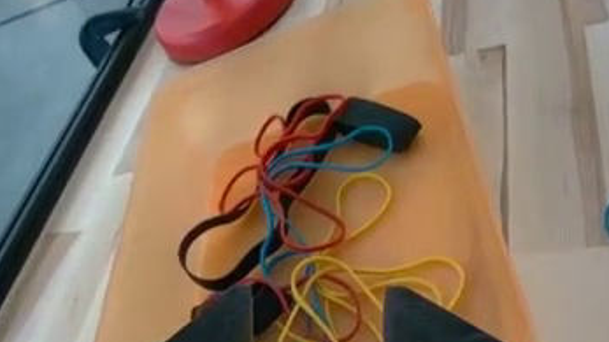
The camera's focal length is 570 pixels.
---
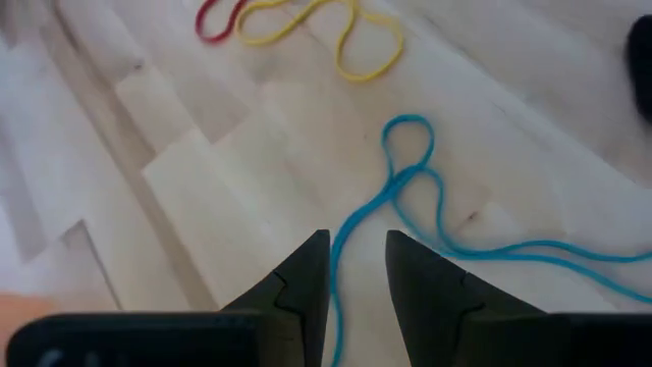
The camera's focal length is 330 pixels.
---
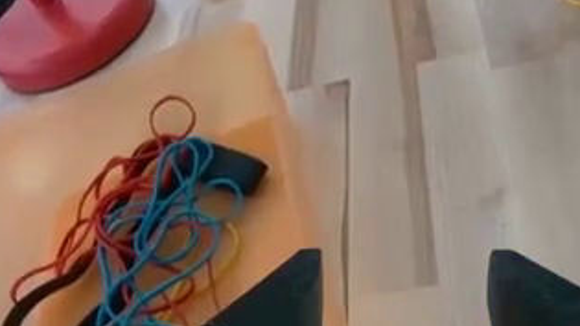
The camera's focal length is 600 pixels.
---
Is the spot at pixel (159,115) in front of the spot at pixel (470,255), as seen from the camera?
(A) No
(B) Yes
A

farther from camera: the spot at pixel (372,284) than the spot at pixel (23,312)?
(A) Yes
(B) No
B

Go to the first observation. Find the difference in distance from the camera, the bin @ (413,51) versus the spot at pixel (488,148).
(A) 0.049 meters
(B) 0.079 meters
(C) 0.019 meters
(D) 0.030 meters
B

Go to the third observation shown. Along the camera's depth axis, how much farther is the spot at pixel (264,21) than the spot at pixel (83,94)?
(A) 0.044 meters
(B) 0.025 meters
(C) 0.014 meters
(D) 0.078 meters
D

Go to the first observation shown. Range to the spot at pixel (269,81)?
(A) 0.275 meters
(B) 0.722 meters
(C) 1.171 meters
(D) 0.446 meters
D

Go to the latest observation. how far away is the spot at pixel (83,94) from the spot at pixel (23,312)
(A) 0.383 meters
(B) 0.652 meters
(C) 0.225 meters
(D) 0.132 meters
D

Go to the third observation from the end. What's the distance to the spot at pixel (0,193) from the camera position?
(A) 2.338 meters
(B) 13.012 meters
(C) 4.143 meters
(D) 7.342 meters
A

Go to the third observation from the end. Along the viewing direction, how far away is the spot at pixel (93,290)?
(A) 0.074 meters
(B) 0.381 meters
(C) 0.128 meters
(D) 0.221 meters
B

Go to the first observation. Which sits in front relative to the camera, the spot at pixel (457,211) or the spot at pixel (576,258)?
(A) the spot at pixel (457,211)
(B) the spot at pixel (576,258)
B

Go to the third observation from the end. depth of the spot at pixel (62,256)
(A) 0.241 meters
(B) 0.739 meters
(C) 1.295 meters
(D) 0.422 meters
D

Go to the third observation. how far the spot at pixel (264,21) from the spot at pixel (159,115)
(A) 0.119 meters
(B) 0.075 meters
A

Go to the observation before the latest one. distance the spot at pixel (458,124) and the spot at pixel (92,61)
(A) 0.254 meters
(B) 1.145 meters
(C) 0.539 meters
A

